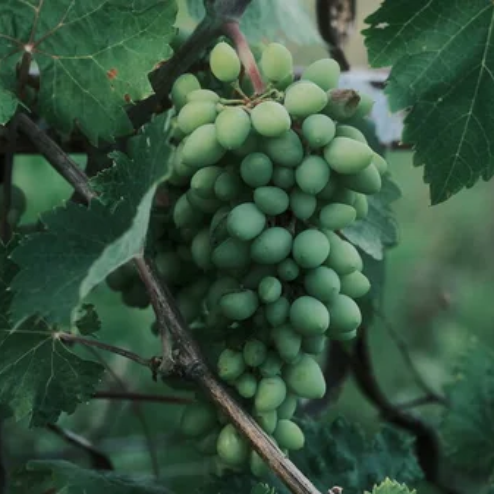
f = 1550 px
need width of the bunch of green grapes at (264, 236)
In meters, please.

0.095 meters or so.

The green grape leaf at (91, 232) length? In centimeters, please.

11.2 centimeters, roughly.

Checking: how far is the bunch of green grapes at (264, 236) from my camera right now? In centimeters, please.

71.0 centimeters or so.

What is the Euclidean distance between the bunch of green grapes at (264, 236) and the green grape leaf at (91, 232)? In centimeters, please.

Just about 7.9 centimeters.

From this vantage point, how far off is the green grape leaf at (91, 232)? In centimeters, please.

About 69.6 centimeters from the camera.

